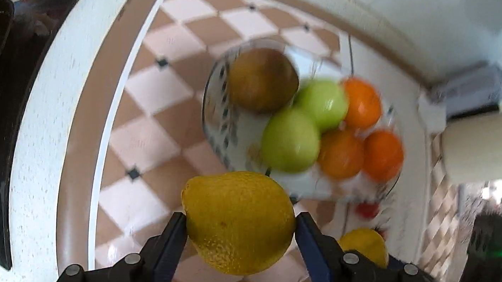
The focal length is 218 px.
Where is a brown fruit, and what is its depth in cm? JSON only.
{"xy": [261, 80], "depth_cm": 16.7}
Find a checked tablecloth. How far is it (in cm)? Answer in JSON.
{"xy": [153, 94], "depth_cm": 20.4}
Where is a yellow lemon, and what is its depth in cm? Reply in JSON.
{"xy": [238, 220], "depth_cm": 9.2}
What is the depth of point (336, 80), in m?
0.241
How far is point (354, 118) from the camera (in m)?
0.217
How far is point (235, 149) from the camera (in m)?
0.205
